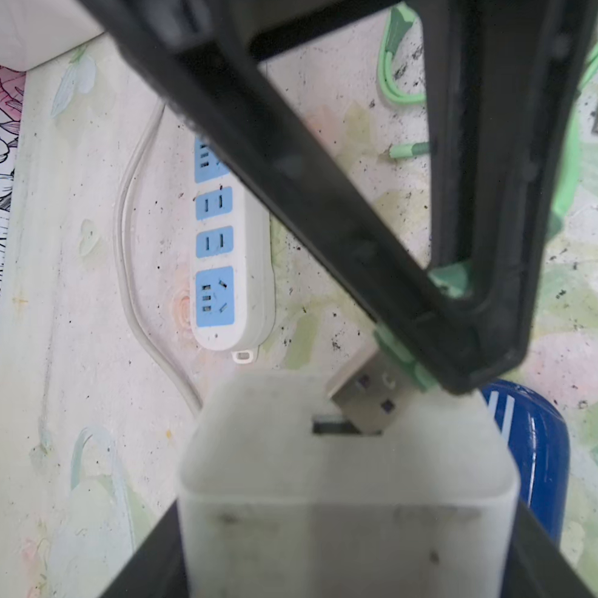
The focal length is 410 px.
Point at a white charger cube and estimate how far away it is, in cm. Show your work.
Position in the image: (338, 530)
Edge pixels: (178, 500), (516, 500)
Apparent span = 516 - 178 = 338 px
True span ≈ 5.3 cm
Distance = focal length × true span / apparent span = 410 × 5.3 / 338 = 6.4 cm
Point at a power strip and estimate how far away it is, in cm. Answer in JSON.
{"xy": [233, 285], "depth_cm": 26.0}
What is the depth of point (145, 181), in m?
0.369
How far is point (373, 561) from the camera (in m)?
0.065
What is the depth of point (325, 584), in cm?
6.5
